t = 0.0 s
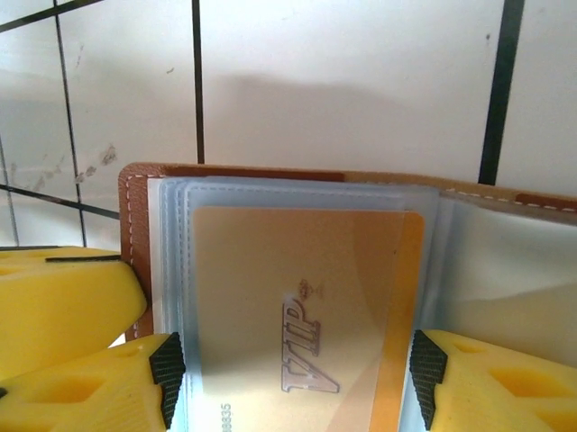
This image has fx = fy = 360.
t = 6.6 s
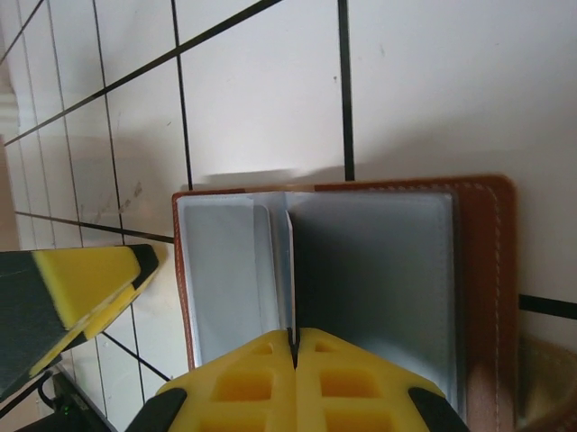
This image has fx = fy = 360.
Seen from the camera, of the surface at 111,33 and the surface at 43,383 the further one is the surface at 43,383.
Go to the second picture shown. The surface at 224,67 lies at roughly 156 millimeters from the camera.
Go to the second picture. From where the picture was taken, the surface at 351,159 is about 117 millimeters away.
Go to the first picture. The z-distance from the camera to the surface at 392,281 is 84 millimeters.
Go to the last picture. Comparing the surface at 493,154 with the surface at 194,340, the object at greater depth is the surface at 194,340.
